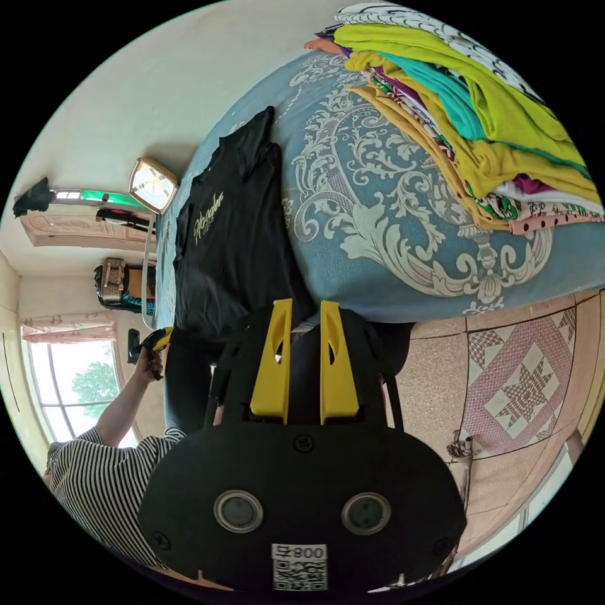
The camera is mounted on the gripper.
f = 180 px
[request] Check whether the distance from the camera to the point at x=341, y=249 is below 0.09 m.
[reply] No.
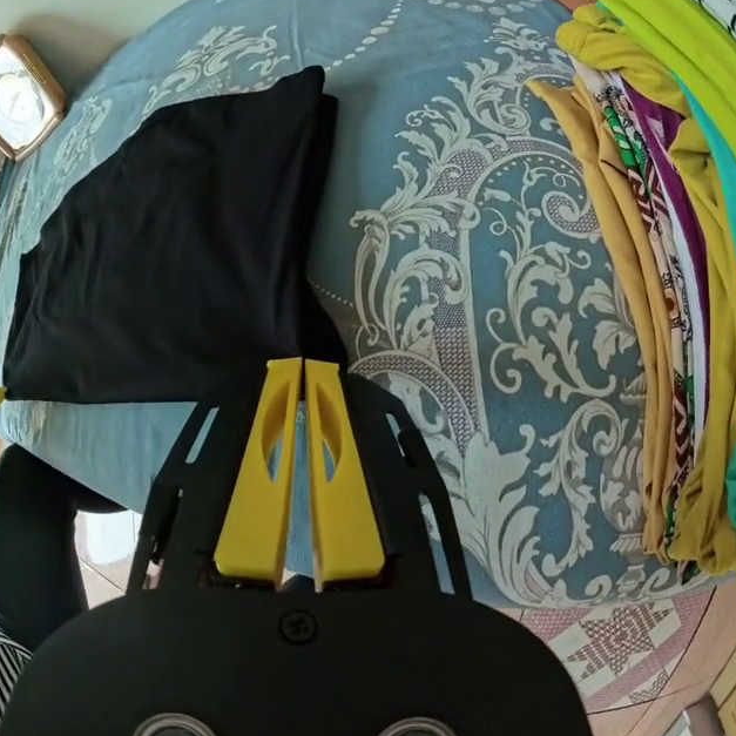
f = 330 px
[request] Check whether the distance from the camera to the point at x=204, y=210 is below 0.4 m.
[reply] Yes.
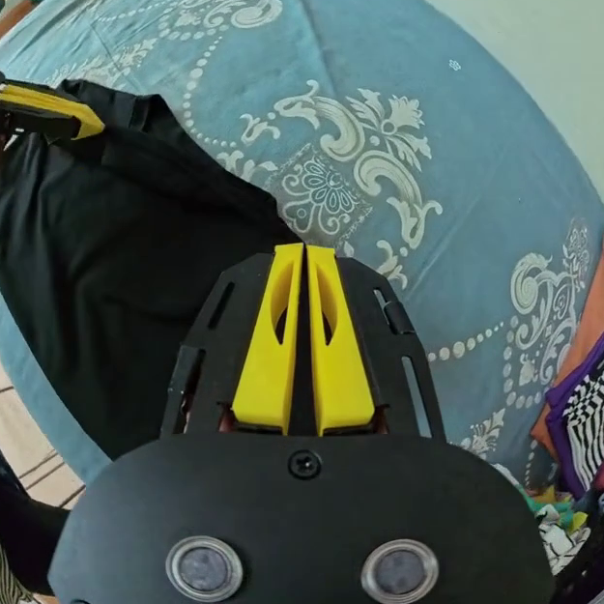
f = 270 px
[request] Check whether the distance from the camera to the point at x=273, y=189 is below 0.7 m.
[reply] Yes.
